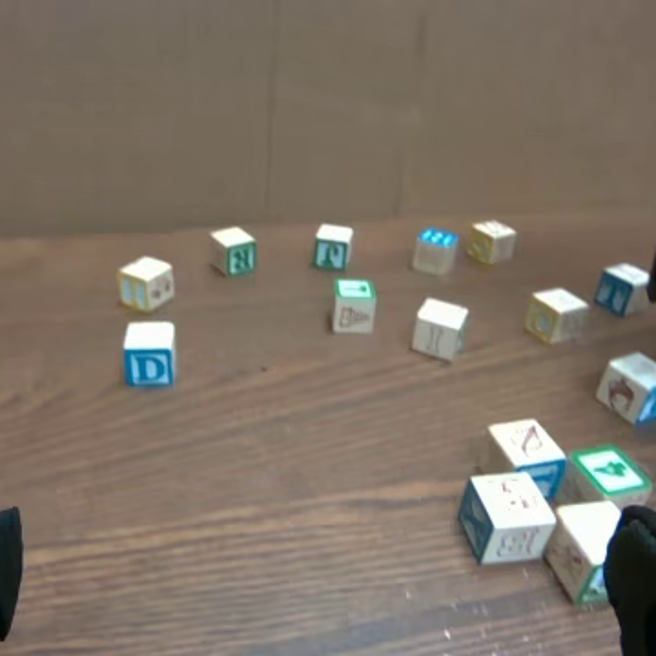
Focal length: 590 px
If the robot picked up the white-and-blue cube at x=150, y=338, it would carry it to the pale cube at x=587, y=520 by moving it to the right in the frame.
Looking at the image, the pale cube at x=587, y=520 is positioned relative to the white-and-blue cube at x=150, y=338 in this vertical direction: down.
